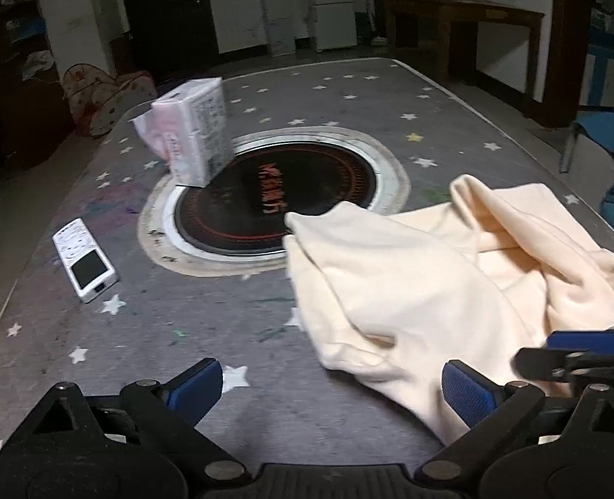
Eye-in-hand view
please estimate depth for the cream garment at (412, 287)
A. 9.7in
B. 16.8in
A
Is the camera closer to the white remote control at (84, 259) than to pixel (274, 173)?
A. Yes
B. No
A
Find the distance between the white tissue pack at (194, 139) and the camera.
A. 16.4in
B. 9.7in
A
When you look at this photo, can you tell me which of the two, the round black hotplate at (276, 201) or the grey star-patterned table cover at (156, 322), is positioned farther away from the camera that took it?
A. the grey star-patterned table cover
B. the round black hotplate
B
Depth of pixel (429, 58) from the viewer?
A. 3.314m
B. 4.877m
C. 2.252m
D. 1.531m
A
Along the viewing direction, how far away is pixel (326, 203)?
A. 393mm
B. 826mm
A
